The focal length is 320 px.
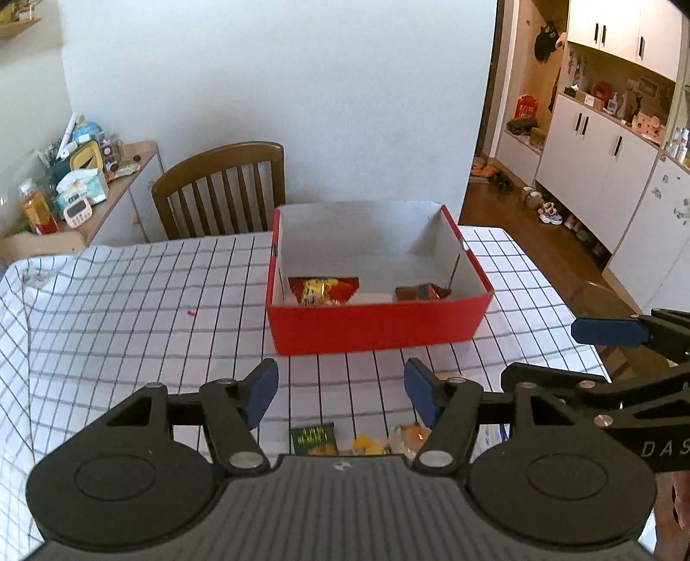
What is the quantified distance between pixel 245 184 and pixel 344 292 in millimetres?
742

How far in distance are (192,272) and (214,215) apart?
544 millimetres

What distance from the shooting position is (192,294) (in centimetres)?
50.2

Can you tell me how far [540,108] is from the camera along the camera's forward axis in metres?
2.249

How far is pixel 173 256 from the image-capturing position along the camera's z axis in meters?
0.569

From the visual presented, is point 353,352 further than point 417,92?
No

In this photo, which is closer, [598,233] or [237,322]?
[237,322]

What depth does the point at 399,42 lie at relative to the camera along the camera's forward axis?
2.842 feet

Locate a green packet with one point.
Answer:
(313, 438)

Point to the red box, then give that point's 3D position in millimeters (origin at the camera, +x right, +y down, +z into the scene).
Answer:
(374, 330), at (40, 53, 394)

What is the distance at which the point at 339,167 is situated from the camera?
120.4 centimetres

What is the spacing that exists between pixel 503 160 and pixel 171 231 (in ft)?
9.482

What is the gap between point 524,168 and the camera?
2.359m

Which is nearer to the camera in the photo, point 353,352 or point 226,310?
point 353,352

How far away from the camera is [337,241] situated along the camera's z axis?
546 mm

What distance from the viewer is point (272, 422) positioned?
1.175ft

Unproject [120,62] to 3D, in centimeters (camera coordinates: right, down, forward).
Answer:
(-77.2, -78.4, 71.2)

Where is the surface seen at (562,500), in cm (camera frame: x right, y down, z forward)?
(4.0, 3.9, 3.9)

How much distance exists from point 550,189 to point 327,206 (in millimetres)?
2398
